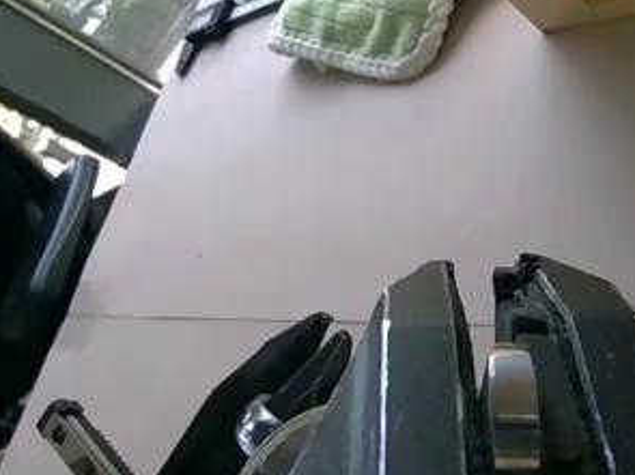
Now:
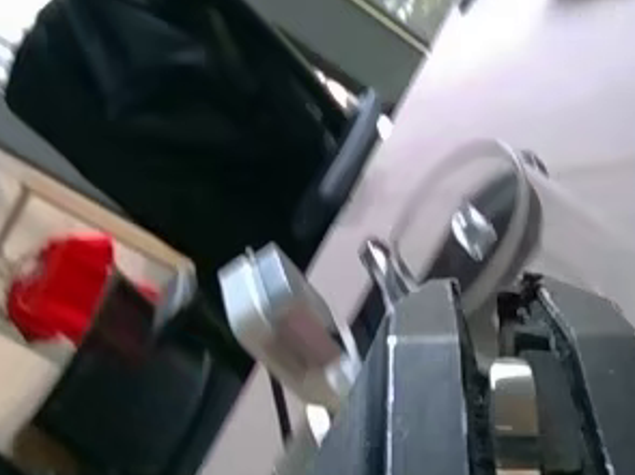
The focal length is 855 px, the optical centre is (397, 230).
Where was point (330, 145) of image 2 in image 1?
[35, 216]
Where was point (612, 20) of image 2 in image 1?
[368, 116]
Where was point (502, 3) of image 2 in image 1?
[229, 74]
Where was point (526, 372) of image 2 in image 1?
on the gripper
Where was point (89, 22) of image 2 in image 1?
out of view
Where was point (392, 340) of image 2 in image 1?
on the gripper
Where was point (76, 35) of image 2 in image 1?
out of view
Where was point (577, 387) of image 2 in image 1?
on the gripper
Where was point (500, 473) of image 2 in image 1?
on the gripper
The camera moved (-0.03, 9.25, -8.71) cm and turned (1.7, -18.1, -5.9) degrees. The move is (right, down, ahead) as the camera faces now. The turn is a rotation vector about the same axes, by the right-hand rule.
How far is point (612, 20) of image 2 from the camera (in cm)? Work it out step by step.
In image 1: (368, 116)
Lens distortion: small
With the camera's turn undone = (368, 116) rotated by (-1.7, 18.1, 5.9) degrees = (655, 150)
Disparity in y = 150 - 20 = 130 px
Pixels from centre = 150 - 230 = -80 px
Depth = (focal length * move down - pixels from centre * move ahead) / disparity = (855 * 9.25 - (-80) * (-8.71)) / 130 = (7908.75 - 696.8) / 130 = 7211.95 / 130 = 55.5 cm
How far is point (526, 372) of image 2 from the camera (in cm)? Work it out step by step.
In image 1: it moves with the camera, so can't triangulate
Estimated depth ≈ 7.5 cm
